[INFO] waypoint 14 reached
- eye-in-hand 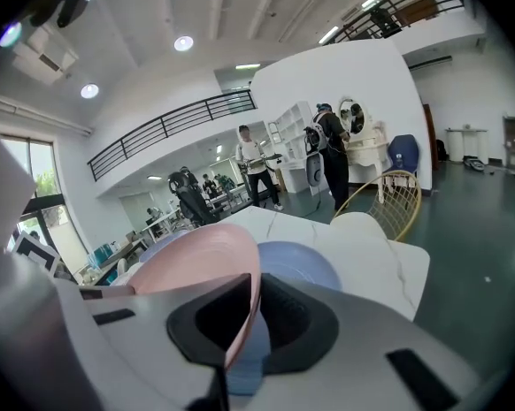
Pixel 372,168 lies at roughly 1.7 metres from the camera.
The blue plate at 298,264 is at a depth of 0.2 metres.
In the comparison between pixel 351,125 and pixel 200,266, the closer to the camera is pixel 200,266.
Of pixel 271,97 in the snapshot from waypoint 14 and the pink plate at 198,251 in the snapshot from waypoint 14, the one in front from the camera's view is the pink plate at 198,251 in the snapshot from waypoint 14.
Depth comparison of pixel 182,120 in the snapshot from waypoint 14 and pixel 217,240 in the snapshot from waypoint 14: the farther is pixel 182,120 in the snapshot from waypoint 14.
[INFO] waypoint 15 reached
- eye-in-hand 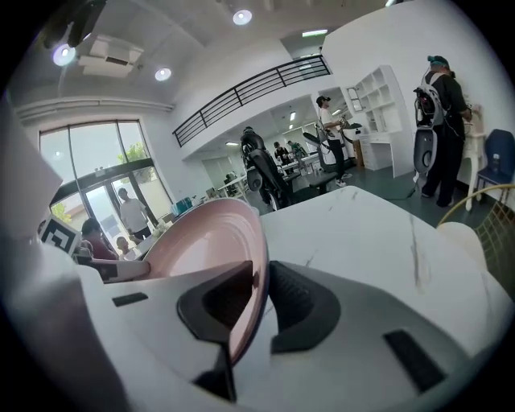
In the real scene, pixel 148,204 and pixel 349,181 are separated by 5.5 metres, point to point.
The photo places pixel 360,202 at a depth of 0.3 metres.
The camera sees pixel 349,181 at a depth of 2.1 metres.
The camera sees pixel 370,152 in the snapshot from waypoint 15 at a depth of 1.8 metres.
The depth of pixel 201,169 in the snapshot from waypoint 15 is 5.2 metres.
